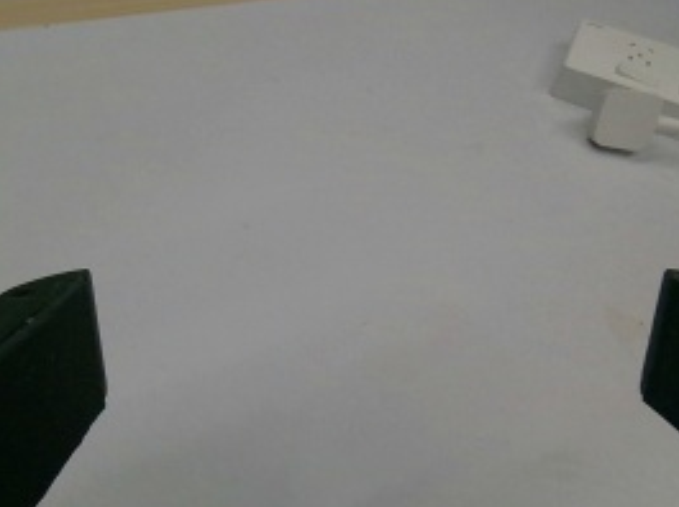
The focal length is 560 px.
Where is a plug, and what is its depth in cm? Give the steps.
Pixel: (629, 113)
Edge pixels: (595, 114), (656, 126)
Size in the image = √((656 − 595)² + (126 − 114)²) = 62 px
Actual size ≈ 3.9 cm
Depth = focal length × actual size / size in the image = 560 × 3.9 / 62 = 35.2 cm
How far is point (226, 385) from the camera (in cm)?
22.1
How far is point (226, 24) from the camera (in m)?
0.408
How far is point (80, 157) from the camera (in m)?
0.295
